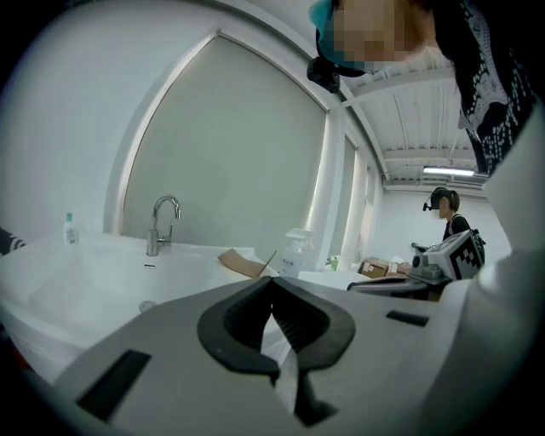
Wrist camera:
* **point (328, 127) vs point (375, 215) farther:** point (375, 215)
* **point (203, 261)/point (209, 111) closer to camera:** point (203, 261)
* **point-to-point distance point (328, 127)–point (299, 178):** 83.9 centimeters
